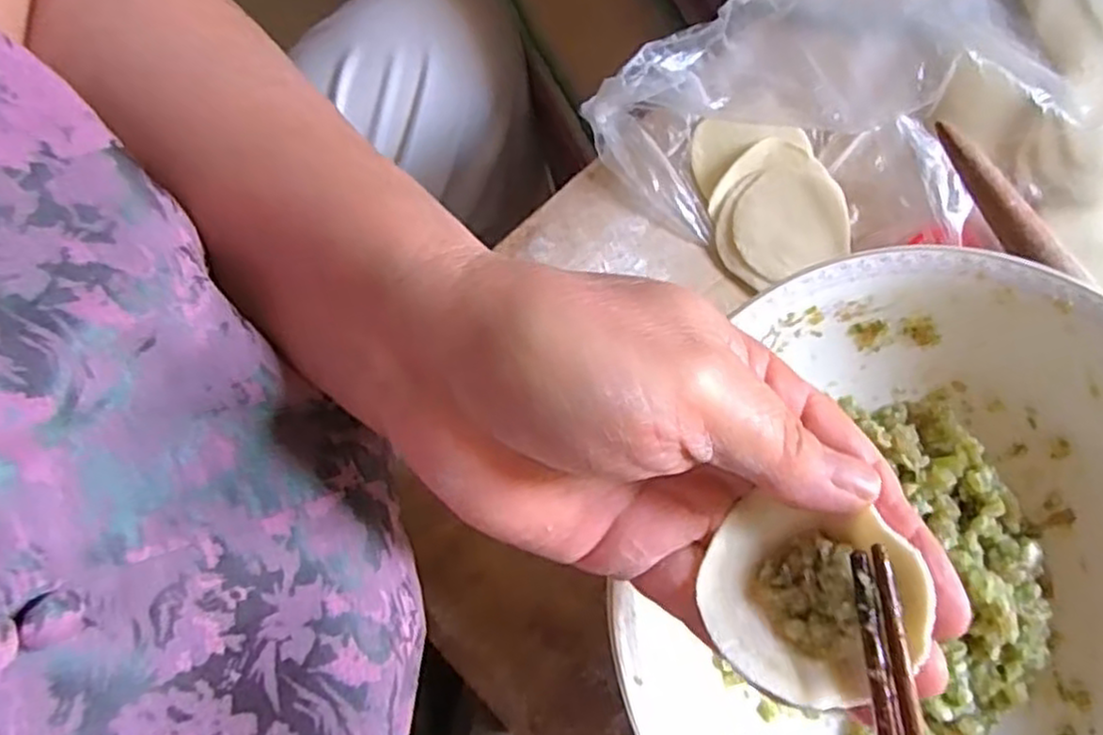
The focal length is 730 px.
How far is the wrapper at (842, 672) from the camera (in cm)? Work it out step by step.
Edges: (696, 605), (937, 605)
Real size ~ 6.0 cm
Size in pixels = 937 - 696 = 241 px
Depth = focal length * real size / size in pixels = 730 * 6.0 / 241 = 18.2 cm
